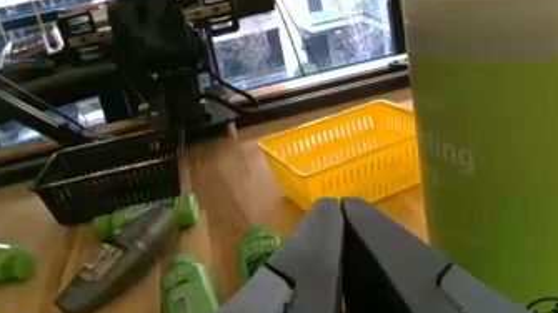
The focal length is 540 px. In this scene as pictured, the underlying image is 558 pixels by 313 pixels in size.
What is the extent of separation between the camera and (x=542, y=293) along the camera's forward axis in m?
0.251

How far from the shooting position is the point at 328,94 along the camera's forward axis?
81.6 cm

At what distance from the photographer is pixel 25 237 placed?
1.815 feet

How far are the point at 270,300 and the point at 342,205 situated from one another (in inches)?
1.48

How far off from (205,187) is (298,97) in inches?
11.35

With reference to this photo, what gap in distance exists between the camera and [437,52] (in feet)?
0.762

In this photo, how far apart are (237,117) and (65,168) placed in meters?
0.250

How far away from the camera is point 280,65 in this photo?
3.919 m

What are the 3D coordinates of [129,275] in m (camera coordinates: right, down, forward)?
(-0.119, 0.095, 0.438)

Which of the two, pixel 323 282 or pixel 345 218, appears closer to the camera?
pixel 323 282

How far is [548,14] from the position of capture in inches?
7.82

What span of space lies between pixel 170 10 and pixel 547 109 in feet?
1.394

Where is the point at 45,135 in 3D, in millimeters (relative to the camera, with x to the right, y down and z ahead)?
(-352, -32, 818)

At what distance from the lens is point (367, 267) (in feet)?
0.261

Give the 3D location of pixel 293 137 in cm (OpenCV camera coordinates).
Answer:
(1.6, -2.1, 56.0)

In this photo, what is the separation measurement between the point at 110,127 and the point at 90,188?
304 millimetres

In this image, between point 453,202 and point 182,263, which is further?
point 182,263

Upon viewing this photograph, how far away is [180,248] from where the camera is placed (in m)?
0.477

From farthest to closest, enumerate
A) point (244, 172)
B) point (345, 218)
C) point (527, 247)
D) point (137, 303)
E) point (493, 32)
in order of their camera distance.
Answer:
point (244, 172) > point (137, 303) > point (527, 247) > point (493, 32) > point (345, 218)

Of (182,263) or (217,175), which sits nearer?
(182,263)

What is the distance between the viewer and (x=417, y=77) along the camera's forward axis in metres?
0.255

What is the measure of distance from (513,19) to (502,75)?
2.3cm

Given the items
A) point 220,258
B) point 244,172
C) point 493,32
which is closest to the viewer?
point 493,32
